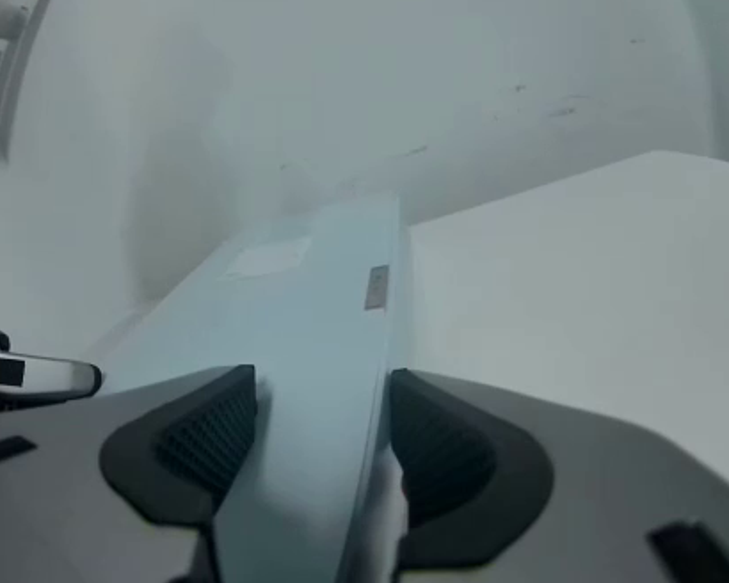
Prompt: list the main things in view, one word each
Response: gripper, panel, wall

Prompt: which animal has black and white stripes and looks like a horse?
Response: a zebra

Prompt: how far away is the surface at (463, 208) from the camera in this shot
Roughly is fine.
Response: Around 59 centimeters.

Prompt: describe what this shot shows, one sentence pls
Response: A gripper with dark ridged pads is around the edge of a pale bluish panel-like object, with a scuffed white wall behind it and a plain white surface to the right.

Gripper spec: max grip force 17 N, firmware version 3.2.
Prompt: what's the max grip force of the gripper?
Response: 17 N

Prompt: Check whether the distance from the camera to the surface at (162, 338) is below 23 centimeters.
Response: Yes.

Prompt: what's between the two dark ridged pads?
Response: the edge of a pale, flat panel-like object

